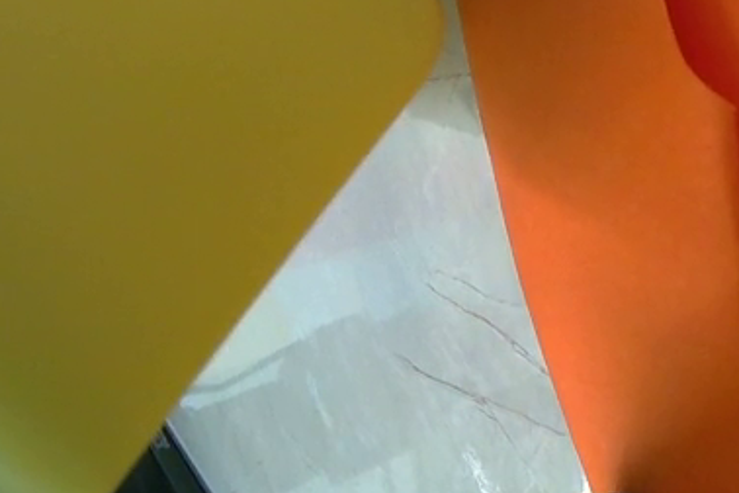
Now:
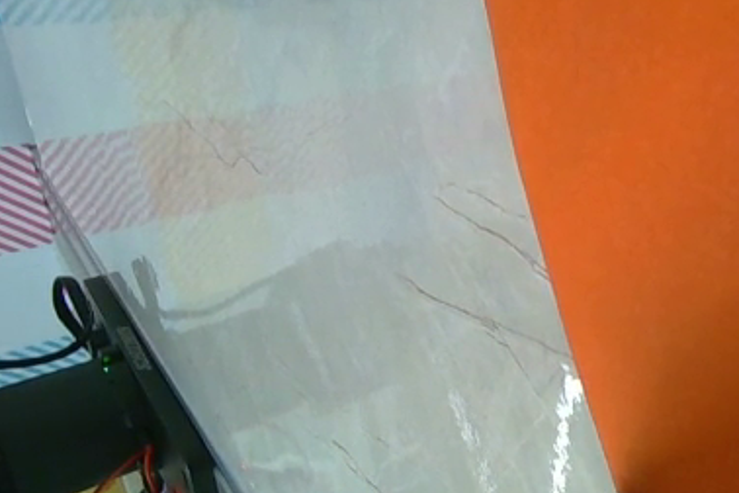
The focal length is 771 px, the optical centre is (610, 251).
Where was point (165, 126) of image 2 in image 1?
hidden
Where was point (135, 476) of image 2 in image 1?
out of view
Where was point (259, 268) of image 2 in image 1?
[269, 348]
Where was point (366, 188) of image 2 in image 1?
[364, 274]
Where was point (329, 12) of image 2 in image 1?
hidden
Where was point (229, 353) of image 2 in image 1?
[244, 429]
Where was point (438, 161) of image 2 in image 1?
[426, 250]
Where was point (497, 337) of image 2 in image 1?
[486, 411]
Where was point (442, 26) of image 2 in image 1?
[423, 131]
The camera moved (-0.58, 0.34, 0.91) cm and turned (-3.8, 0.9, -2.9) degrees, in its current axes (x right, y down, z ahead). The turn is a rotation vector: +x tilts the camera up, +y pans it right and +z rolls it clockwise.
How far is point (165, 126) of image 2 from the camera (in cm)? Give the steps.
In image 1: hidden, so can't triangulate
Estimated depth ≈ 23.0 cm
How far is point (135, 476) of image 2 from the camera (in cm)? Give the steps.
In image 1: out of view, so can't triangulate
Estimated depth ≈ 42.0 cm
